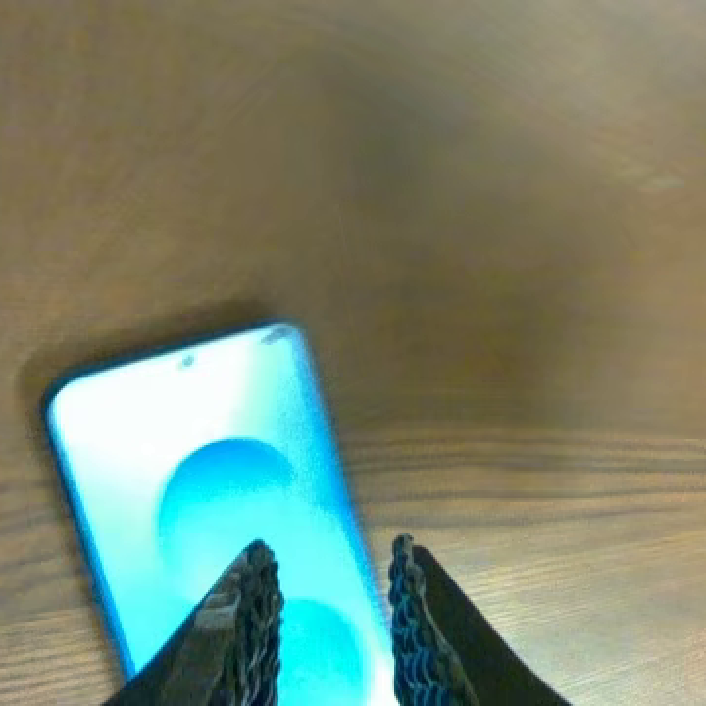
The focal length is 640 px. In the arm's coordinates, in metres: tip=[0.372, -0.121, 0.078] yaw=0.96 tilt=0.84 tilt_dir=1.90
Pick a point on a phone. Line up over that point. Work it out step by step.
Phone: at (189, 430)
Going straight down, the gripper lands at: (166, 537)
Gap right in the image ≈ 0.003 m
Gap up in the image ≈ 0.027 m
Image right, in the arm's axes = (cos(yaw), sin(yaw)) = (cos(0.96), sin(0.96)) = (0.574, 0.819)
Image up, in the arm's axes = (-sin(yaw), cos(yaw)) = (-0.819, 0.574)
Move = gap right × image right + gap up × image up = 0.003 × (0.574, 0.819) + 0.027 × (-0.819, 0.574) = (-0.020, 0.018) m
New position = tip + move = (0.372, -0.121) + (-0.020, 0.018) = (0.352, -0.103) m
Distance to move = √((-0.020)² + 0.018²) = 0.027 m
Lined up before the move (within 0.02 m)? 0.027 ≥ 0.02, so no
